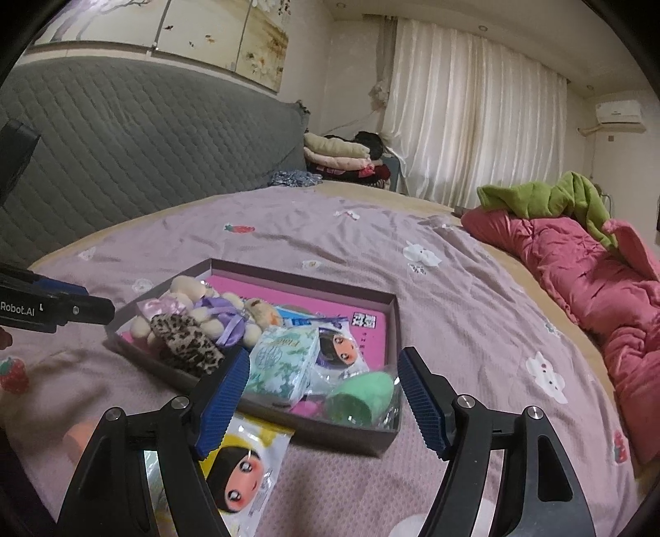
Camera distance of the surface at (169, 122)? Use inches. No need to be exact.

25 in

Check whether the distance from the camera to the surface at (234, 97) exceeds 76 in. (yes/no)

no

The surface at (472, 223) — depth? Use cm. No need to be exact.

91 cm

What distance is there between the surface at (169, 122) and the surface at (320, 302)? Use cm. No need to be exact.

83 cm

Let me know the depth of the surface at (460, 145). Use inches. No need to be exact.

85 in

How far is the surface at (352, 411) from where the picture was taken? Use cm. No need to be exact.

16 cm

